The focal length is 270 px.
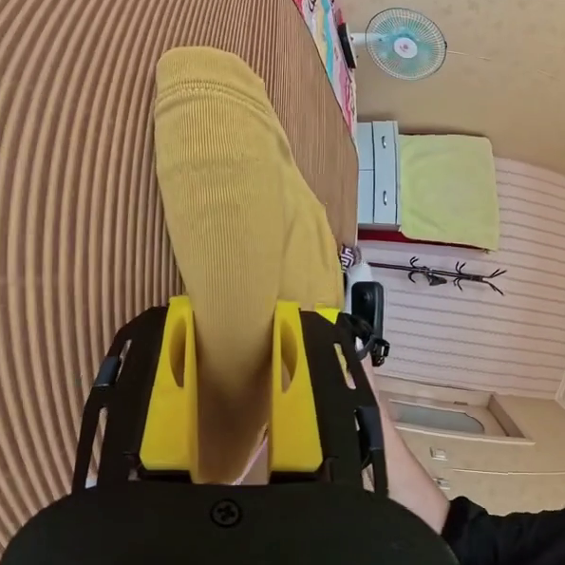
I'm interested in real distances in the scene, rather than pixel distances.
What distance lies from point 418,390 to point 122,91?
2.617 metres

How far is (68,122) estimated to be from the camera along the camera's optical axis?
7.7 centimetres

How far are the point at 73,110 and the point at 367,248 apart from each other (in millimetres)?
2289

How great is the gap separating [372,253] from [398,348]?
33.29 inches

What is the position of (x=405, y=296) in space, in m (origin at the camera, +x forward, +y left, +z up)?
(2.168, -1.053, -0.105)

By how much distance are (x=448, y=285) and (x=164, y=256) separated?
2408 millimetres

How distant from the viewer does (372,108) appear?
1679 millimetres

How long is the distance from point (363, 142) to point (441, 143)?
0.648 m

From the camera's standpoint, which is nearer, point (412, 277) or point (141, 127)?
point (141, 127)

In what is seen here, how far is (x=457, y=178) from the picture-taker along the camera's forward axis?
1766 millimetres

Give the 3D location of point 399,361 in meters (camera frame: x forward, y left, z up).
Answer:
(2.206, -1.050, -0.669)

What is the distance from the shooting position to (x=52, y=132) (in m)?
0.071

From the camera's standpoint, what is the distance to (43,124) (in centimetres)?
6.7

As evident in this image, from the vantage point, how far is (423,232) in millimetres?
1889

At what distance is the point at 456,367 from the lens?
2.040 metres

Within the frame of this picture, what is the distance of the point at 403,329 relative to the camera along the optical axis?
7.187ft

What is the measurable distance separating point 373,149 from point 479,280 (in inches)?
51.73

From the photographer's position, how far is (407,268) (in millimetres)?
2063

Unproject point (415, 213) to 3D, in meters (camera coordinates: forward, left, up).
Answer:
(1.889, -1.013, 0.528)
